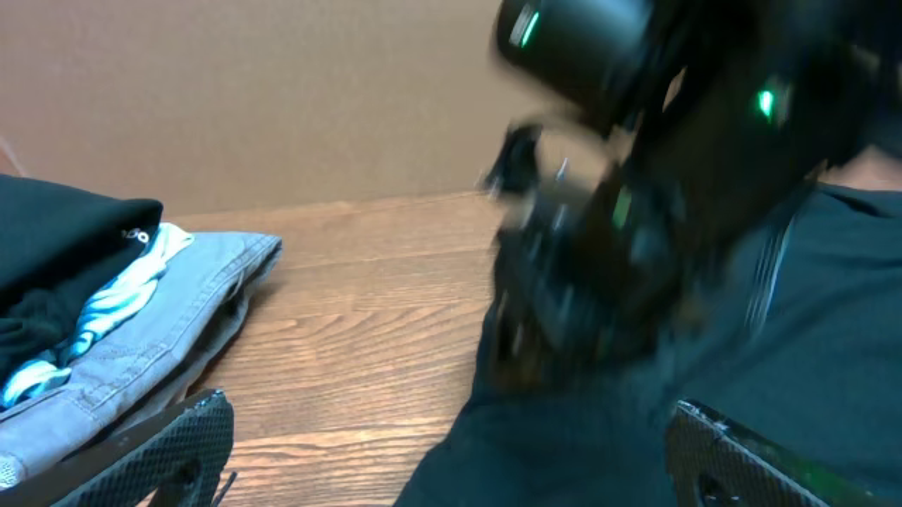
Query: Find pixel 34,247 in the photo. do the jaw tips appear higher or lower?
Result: Lower.
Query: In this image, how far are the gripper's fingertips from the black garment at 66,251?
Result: 30.9 cm.
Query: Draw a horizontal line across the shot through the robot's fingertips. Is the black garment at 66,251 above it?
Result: Yes.
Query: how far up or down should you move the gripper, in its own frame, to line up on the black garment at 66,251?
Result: 5.1 cm down.
